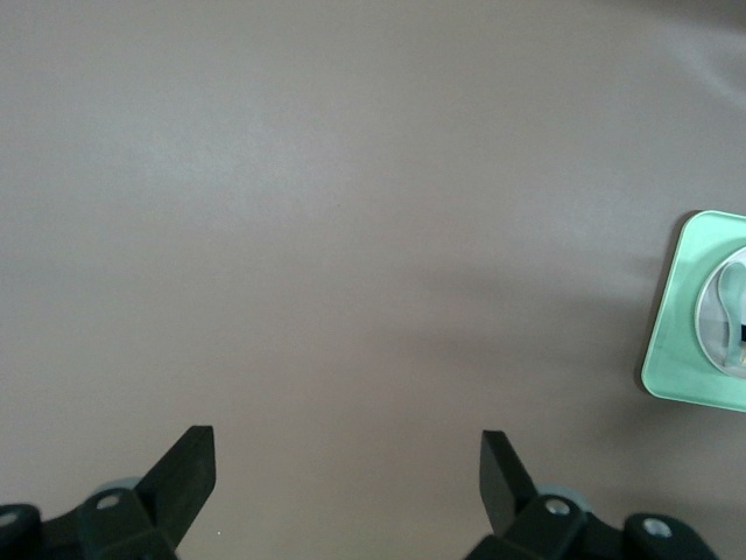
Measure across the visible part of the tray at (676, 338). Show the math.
True size ≈ 26.7 cm
Edge pixels: (692, 214), (692, 403)
Size in pixels = 403 - 214 = 189 px
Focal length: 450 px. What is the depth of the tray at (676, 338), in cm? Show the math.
Distance from the camera = focal length × true size / size in pixels = 450 × 26.7 / 189 = 63.6 cm
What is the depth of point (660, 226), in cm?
60.8
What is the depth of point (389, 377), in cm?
63.0
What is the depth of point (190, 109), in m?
0.577
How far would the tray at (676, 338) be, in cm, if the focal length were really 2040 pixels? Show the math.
Distance from the camera = focal length × true size / size in pixels = 2040 × 26.7 / 189 = 288.2 cm
